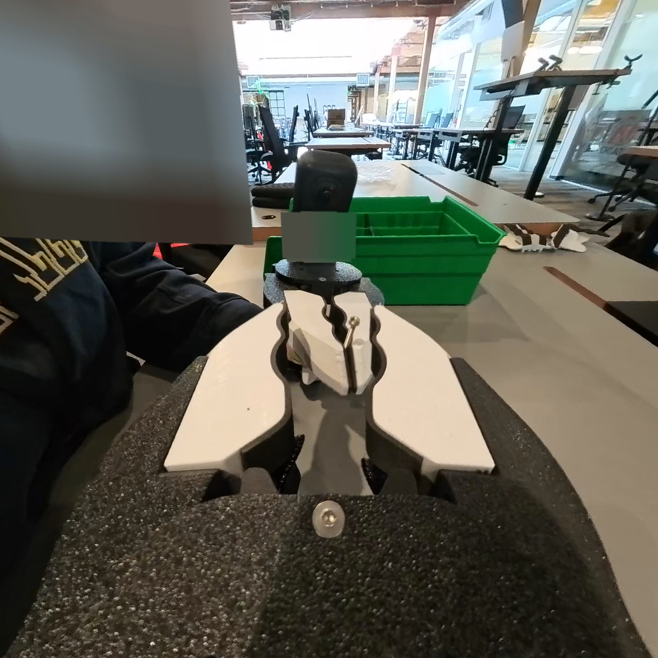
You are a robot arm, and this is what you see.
Between the surface at (470, 111) and the surface at (44, 317), what's closest to the camera? The surface at (44, 317).
Which of these two is further from the camera: the surface at (493, 173), the surface at (645, 204)? The surface at (493, 173).
depth check: the surface at (546, 309) beyond the surface at (27, 548)? True or false? True.
Quick one: depth of the surface at (539, 47)? 4.43 m.
